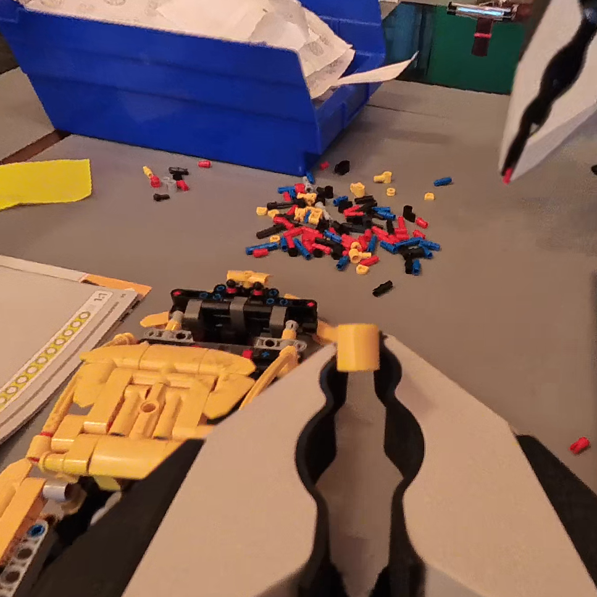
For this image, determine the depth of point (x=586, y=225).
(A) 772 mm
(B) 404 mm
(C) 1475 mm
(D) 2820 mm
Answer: (B) 404 mm
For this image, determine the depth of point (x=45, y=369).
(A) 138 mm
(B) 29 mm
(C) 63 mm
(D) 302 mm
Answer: (D) 302 mm
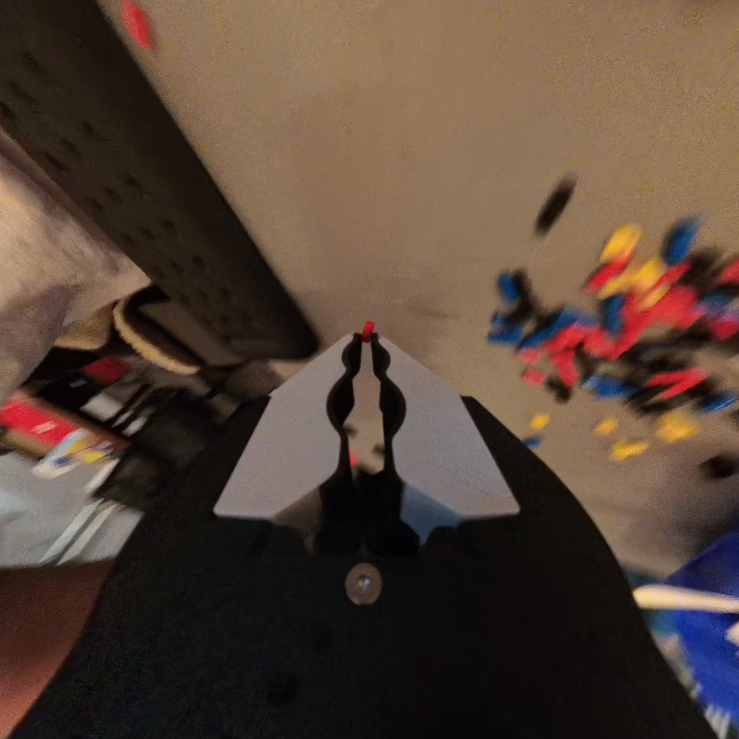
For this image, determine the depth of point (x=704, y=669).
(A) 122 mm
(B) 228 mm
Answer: (B) 228 mm
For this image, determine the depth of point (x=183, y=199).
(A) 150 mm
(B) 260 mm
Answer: (A) 150 mm
